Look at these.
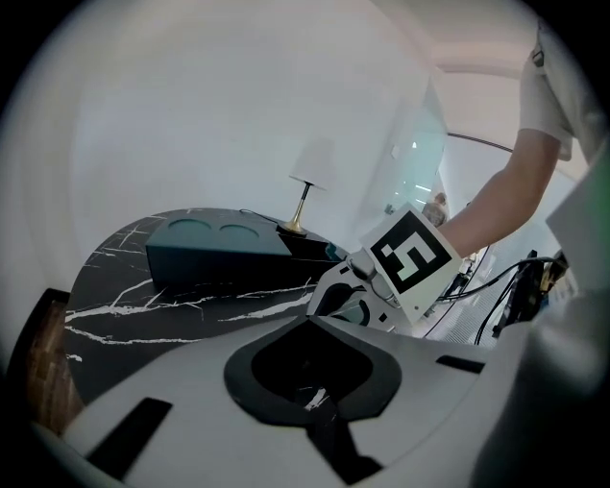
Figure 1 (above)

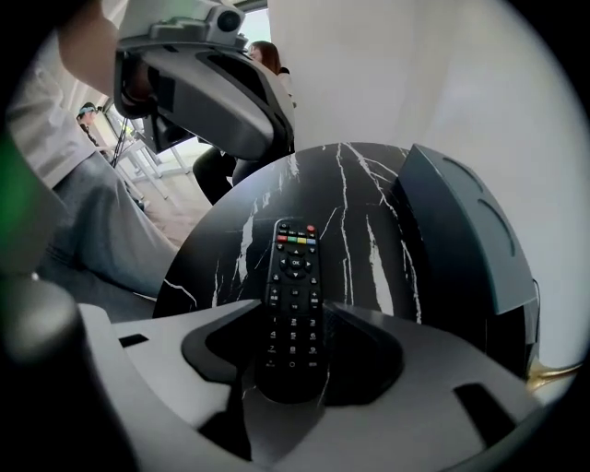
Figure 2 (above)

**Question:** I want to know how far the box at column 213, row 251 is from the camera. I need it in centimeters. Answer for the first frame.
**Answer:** 19.9 centimetres

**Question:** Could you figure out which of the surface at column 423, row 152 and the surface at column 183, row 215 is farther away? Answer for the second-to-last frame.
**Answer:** The surface at column 423, row 152

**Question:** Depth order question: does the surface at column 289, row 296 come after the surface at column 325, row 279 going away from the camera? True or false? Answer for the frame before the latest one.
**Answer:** True

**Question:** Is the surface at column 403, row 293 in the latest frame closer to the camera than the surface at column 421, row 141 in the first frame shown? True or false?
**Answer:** True

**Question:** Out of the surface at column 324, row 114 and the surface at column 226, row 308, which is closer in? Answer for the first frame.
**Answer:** The surface at column 226, row 308

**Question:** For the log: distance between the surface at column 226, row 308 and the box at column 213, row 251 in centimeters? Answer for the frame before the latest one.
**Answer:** 9.0 centimetres

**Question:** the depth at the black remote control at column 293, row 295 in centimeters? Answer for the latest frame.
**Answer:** 10.0 centimetres

